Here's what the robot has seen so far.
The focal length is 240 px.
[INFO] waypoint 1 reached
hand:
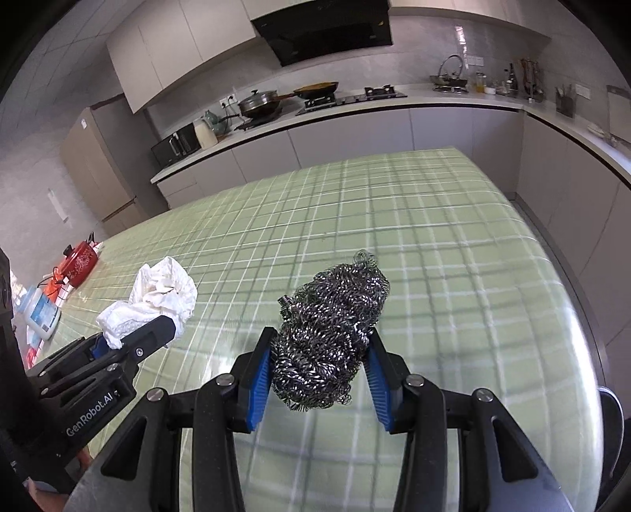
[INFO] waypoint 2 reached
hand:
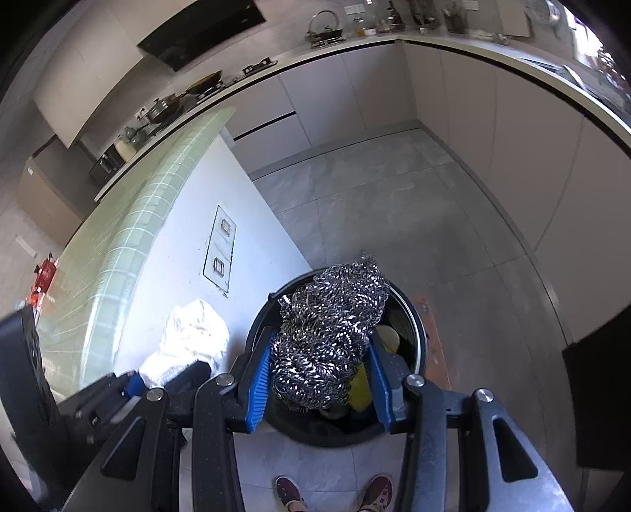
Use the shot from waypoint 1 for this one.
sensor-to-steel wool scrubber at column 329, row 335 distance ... 9.2 cm.
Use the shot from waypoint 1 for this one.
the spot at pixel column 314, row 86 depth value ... 131.2 cm.
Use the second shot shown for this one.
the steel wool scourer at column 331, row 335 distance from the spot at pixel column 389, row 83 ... 181.5 cm.
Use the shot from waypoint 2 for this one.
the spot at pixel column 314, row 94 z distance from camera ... 131.1 cm.
